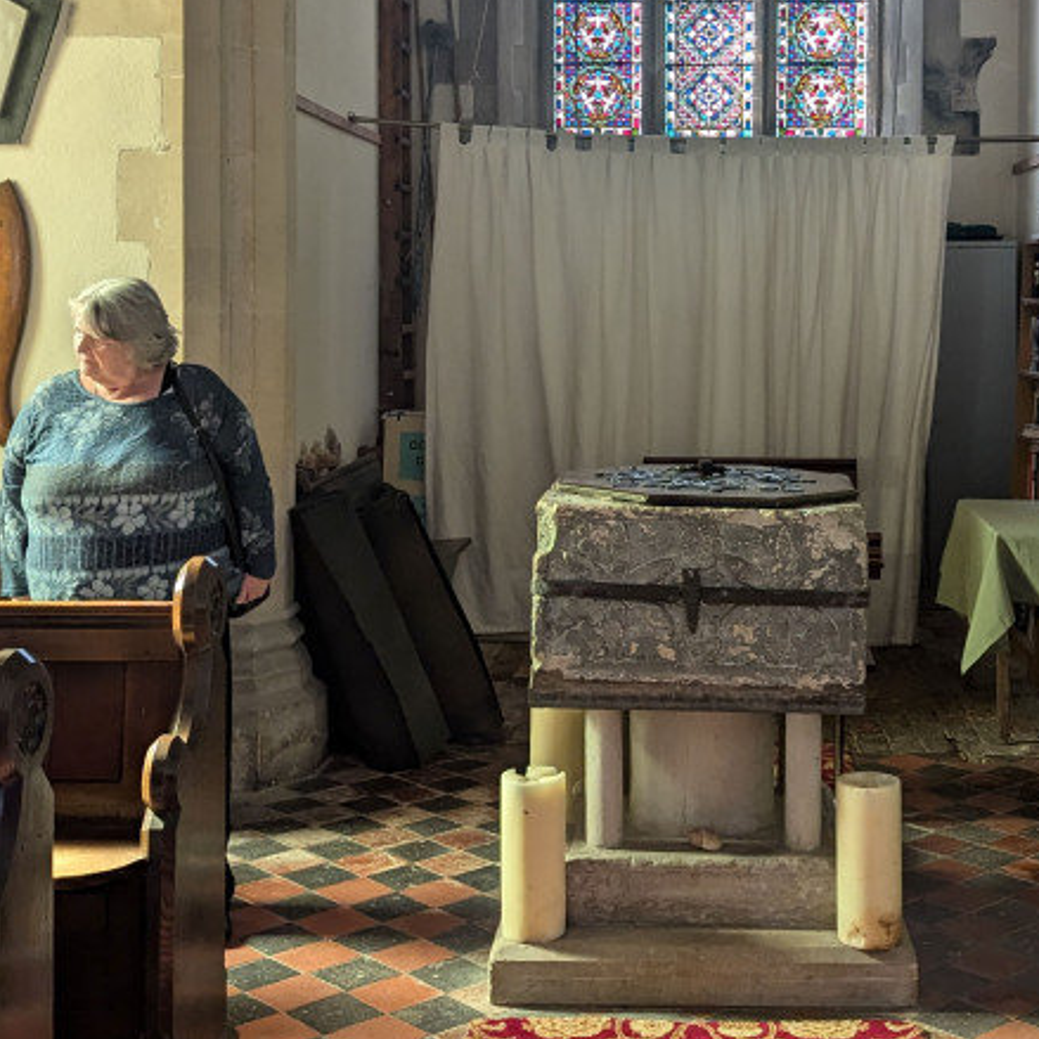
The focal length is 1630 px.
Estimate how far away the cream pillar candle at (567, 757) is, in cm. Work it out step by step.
Endpoints: (571, 709), (571, 829)
Actual size ≈ 29.3 cm
Apparent size = 829 − 709 = 120 px
Distance = focal length × actual size ÷ apparent size = 1630 × 29.3 ÷ 120 = 398.0 cm
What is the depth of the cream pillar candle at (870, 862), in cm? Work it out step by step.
Endpoints: (867, 771), (870, 953)
Actual size ≈ 39.7 cm
Apparent size = √((870 − 867)² + (953 − 771)²) = 182 px
Distance = focal length × actual size ÷ apparent size = 1630 × 39.7 ÷ 182 = 355.6 cm
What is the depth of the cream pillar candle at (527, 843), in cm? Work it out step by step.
Endpoints: (532, 765), (532, 944)
Actual size ≈ 39.2 cm
Apparent size = 944 − 765 = 179 px
Distance = focal length × actual size ÷ apparent size = 1630 × 39.2 ÷ 179 = 357.0 cm
